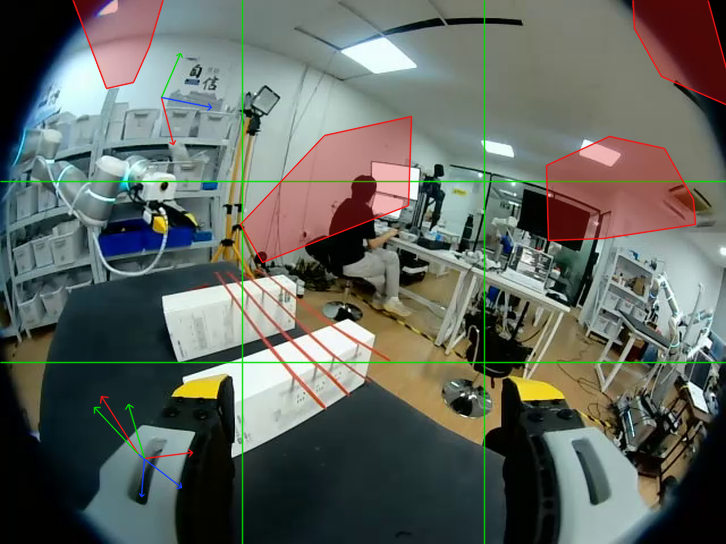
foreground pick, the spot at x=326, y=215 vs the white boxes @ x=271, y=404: the white boxes @ x=271, y=404
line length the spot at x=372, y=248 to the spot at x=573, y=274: 485 cm
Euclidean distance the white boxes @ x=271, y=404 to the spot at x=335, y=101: 338 cm
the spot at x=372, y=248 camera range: 199 cm
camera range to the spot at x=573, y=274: 385 cm
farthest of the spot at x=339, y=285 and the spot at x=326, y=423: the spot at x=339, y=285
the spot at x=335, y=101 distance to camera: 252 cm
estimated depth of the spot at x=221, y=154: 165 cm
